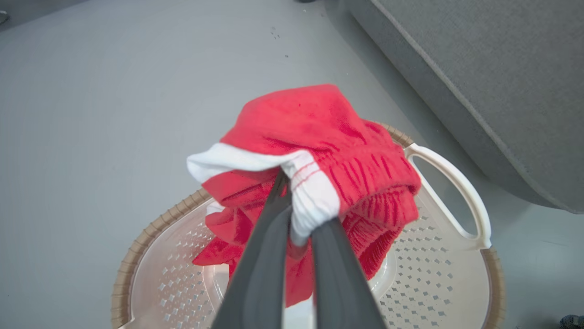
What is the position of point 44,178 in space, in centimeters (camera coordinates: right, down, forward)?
(-38.2, 3.5, 32.3)

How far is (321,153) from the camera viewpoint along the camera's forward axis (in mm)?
83

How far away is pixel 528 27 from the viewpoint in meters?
0.208

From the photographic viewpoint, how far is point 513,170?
291mm

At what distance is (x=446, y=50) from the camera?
0.289m

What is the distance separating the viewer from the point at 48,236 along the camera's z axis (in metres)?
0.300

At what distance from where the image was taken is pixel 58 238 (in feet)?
0.989

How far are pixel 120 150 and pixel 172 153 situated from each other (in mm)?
82

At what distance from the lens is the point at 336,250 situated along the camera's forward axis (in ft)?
0.210

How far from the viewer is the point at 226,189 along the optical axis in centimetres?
10.3

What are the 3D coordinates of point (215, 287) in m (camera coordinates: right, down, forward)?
(-0.099, 0.168, 0.282)

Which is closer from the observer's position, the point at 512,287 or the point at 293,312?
the point at 293,312

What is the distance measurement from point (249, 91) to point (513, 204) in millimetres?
522

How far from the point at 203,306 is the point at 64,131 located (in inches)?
14.11

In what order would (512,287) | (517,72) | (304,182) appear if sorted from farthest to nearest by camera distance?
1. (512,287)
2. (517,72)
3. (304,182)

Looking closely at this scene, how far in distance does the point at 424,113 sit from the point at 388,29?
0.561 ft

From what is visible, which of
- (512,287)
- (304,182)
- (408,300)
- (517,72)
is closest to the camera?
(304,182)

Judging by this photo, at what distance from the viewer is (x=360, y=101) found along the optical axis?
423 mm

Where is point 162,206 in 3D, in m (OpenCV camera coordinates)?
(-0.196, 0.075, 0.331)

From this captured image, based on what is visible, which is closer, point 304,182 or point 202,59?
point 304,182

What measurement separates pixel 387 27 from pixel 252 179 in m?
0.380

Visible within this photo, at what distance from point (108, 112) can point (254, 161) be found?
41.2cm

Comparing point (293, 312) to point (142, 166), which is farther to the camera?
point (142, 166)
